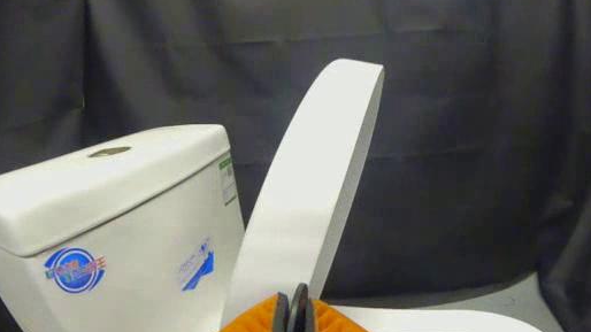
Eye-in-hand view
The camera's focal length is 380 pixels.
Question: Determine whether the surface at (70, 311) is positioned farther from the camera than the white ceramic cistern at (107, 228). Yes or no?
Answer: No

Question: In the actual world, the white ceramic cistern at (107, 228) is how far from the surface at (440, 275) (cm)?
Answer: 118.0 cm

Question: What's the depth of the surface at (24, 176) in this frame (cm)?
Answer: I'd say 28.9 cm.

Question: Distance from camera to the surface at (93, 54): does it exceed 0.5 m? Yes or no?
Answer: Yes

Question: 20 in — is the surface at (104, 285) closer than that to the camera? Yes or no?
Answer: Yes

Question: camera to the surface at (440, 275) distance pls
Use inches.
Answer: Roughly 46.9 in from the viewpoint.

